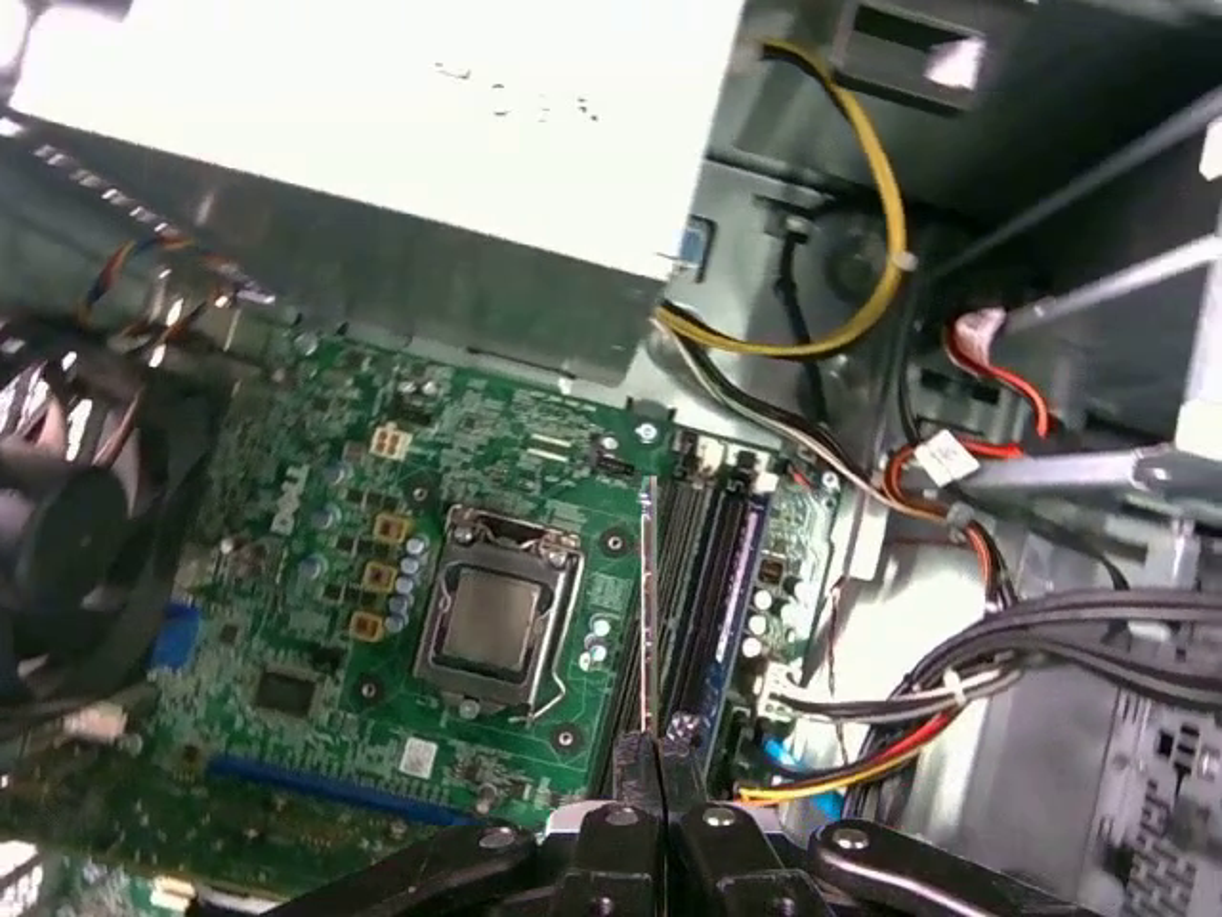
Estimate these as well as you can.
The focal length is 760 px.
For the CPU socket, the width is 0.051 m.
